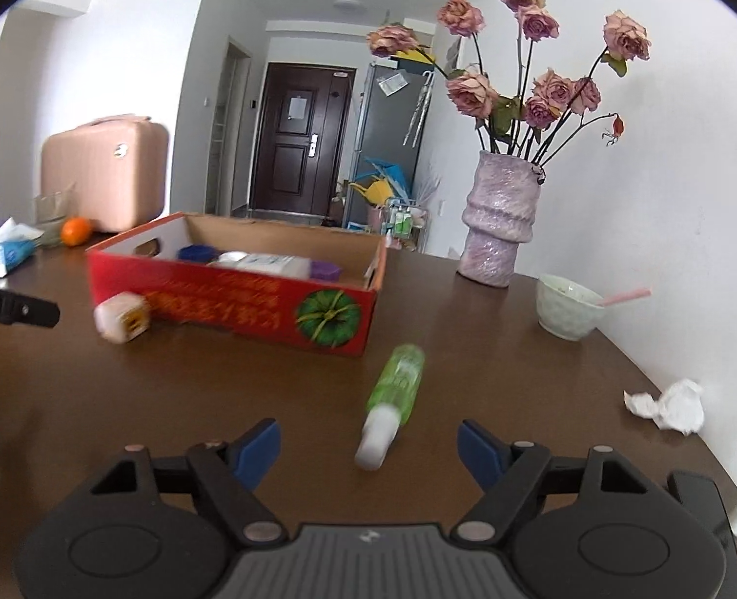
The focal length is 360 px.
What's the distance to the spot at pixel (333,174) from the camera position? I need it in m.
4.70
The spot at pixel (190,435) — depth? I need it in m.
0.21
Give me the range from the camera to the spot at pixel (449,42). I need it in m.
2.23
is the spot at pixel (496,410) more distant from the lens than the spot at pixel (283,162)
no
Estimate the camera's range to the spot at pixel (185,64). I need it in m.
2.16
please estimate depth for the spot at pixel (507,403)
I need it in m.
0.31
